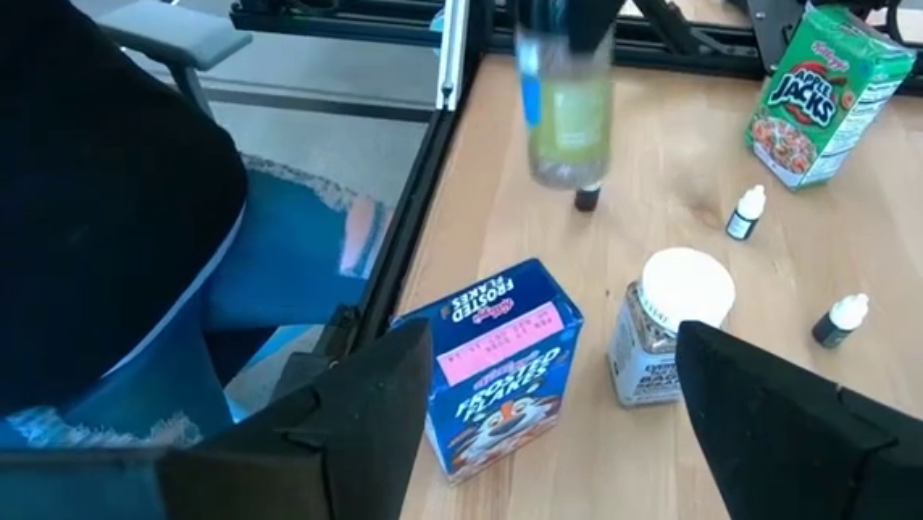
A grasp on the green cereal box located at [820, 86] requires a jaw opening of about eight centimetres.
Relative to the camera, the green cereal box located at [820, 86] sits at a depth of forty centimetres.
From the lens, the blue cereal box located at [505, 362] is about twenty-two centimetres away.
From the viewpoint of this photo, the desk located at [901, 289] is thirty-eight centimetres away.
